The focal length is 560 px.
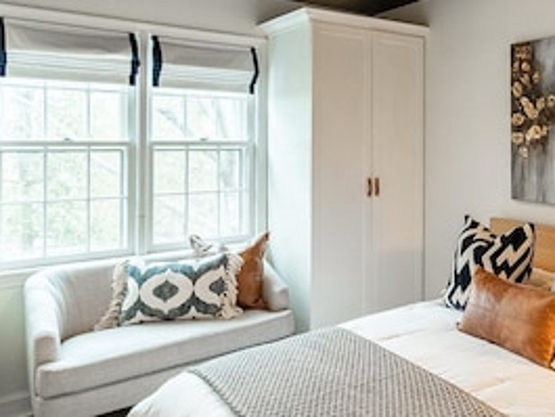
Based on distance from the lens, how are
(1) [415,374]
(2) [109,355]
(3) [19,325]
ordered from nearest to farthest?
1. (1) [415,374]
2. (2) [109,355]
3. (3) [19,325]

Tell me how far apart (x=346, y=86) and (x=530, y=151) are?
125 centimetres

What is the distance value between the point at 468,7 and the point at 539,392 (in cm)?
249

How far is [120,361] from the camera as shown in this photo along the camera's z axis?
3.02 m

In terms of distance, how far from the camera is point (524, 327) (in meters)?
2.07

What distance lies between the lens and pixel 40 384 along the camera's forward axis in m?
2.89

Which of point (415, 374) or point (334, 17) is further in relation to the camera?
point (334, 17)

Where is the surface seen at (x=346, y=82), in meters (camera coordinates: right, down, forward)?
(0.46, -0.82, 3.53)

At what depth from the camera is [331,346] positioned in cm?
229

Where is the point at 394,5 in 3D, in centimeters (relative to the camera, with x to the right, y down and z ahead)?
(87, -150, 388)

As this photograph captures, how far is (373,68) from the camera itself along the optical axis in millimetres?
3603

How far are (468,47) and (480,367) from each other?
2182 millimetres

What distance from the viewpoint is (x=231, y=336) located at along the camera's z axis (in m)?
3.27

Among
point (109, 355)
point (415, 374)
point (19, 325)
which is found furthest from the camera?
point (19, 325)

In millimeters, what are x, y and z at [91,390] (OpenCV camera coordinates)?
(-802, 822, 2986)

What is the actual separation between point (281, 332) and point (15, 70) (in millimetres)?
2073

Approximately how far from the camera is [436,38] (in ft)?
11.9

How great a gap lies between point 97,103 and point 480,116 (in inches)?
93.2

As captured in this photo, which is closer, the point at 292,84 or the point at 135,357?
the point at 135,357

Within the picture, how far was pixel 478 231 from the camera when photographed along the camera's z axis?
281cm

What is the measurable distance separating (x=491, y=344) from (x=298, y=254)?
165cm

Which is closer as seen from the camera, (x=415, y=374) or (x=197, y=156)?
(x=415, y=374)

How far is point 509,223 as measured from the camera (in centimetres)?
309
